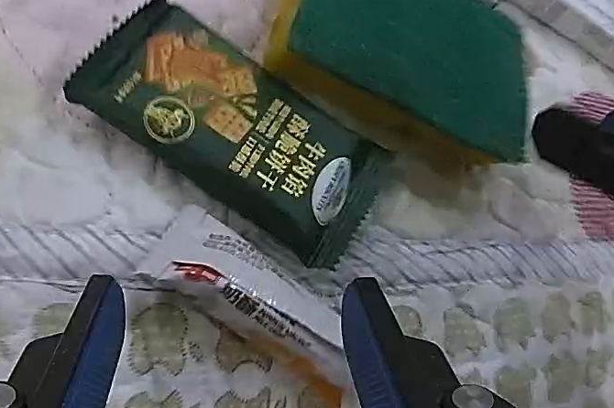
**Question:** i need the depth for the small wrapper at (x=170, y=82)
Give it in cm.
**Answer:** It's about 16.4 centimetres away.

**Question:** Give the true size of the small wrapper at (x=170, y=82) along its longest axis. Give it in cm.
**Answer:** About 9.4 centimetres, I think.

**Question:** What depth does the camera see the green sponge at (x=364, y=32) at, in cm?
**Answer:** 17.8 centimetres.

